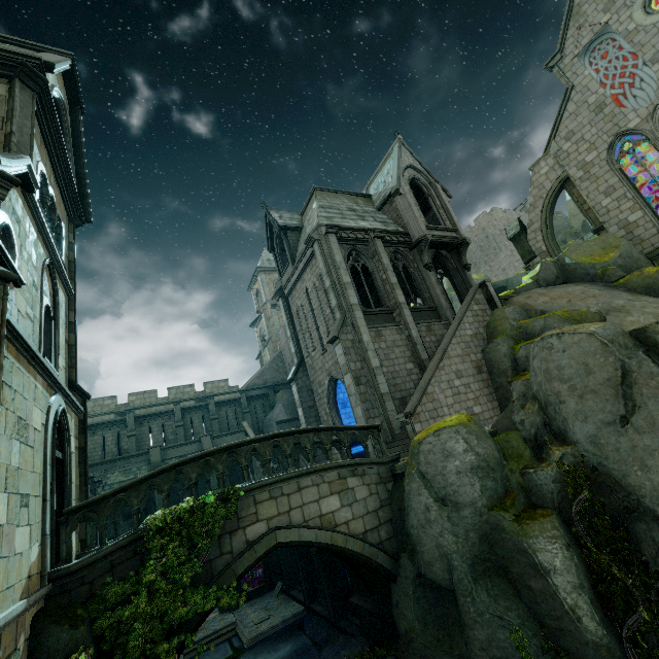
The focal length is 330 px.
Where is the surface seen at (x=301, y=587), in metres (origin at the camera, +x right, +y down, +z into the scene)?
(-1.66, 15.15, 19.36)

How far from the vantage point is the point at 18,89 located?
901 cm

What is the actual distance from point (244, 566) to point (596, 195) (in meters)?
26.3

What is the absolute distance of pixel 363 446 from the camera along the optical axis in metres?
11.2

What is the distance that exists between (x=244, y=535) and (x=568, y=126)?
28521 mm

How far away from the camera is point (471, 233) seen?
54688 millimetres

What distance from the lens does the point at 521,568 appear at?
7.59 metres

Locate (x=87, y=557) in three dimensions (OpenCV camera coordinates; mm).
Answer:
(-5175, 4867, 7031)

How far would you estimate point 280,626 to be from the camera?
55.3ft

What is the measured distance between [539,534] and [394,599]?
4760mm

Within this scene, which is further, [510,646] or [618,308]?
[618,308]

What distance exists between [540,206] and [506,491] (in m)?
21.6

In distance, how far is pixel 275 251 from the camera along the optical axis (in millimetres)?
25250

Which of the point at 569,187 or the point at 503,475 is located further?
the point at 569,187

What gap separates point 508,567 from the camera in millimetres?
7922

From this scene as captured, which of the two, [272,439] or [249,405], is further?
[249,405]

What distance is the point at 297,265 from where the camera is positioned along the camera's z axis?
21.6m

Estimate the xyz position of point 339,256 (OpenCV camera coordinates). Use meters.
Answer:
(0.53, -3.93, 17.84)

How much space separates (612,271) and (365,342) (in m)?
13.2

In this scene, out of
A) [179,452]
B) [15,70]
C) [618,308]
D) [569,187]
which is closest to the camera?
[15,70]

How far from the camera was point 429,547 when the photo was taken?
885cm

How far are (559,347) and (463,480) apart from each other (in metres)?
4.39

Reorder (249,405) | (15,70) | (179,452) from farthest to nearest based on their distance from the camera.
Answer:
(249,405) > (179,452) > (15,70)
